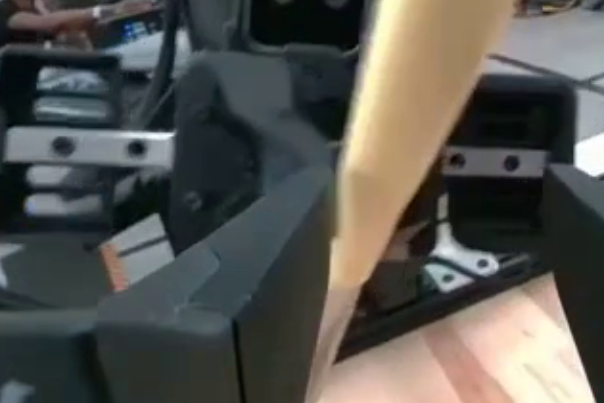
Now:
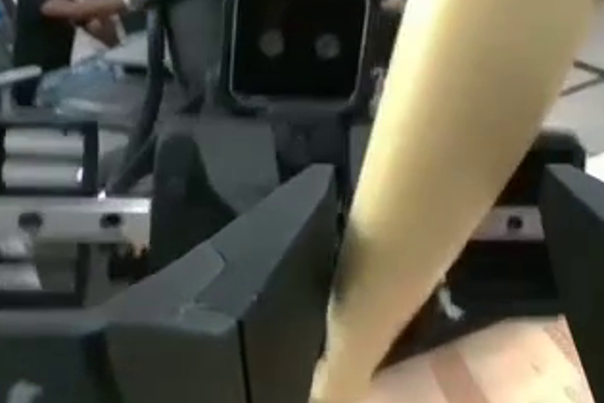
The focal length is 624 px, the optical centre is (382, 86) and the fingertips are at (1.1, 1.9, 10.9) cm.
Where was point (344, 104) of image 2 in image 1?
[350, 51]
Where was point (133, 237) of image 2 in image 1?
[156, 161]
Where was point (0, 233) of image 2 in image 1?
[34, 157]
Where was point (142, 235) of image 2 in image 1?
[165, 160]
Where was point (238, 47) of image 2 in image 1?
out of view
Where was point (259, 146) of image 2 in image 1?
[276, 78]
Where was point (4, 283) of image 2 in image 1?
[34, 208]
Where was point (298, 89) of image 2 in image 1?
[308, 39]
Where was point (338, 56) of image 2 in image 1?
[346, 6]
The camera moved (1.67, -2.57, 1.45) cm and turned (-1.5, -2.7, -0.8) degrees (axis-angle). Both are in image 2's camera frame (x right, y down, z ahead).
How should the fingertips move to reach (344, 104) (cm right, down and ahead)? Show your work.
In image 1: (350, 51)
Lens distortion: small
Without the rotation = (350, 51) rotated by (1.5, 2.7, 0.8) degrees = (380, 34)
Disparity in y = 34 - 104 = -70 px
Pixels from centre = 34 - 86 = -52 px
Depth = (focal length * move down - pixels from centre * move ahead) / disparity = (624 * (-2.57) - (-52) * 1.45) / (-70) = (-1603.68 - (-75.4)) / (-70) = -1528.28 / (-70) = 21.8 cm
Right of the camera = (x - centre x) * depth / focal length = (344 - 382) * 21.8 / 624 = -1.3 cm
Down from the camera = (y - centre y) * depth / focal length = (104 - 86) * 21.8 / 624 = 0.6 cm
Offset = (right, down, depth) - fingertips = (-1.3, 0.6, 21.8) - (1.1, 1.9, 10.9) = (-2.4, -1.3, 10.9) cm
Is that point where the fingertips would close? no
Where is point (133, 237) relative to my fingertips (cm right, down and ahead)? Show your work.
In image 1: (156, 161)
Lens distortion: small
Without the rotation = (156, 161) rotated by (1.5, 2.7, 0.8) degrees = (188, 141)
Disparity in y = 141 - 237 = -96 px
Pixels from centre = 141 - 86 = 55 px
Depth = (focal length * move down - pixels from centre * move ahead) / disparity = (624 * (-2.57) - 55 * 1.45) / (-96) = (-1603.68 - 79.75) / (-96) = -1683.43 / (-96) = 17.5 cm
Right of the camera = (x - centre x) * depth / focal length = (133 - 382) * 17.5 / 624 = -7.0 cm
Down from the camera = (y - centre y) * depth / focal length = (237 - 86) * 17.5 / 624 = 4.2 cm
Offset = (right, down, depth) - fingertips = (-7.0, 4.2, 17.5) - (1.1, 1.9, 10.9) = (-8.1, 2.3, 6.6) cm
Is that point where the fingertips would close? no
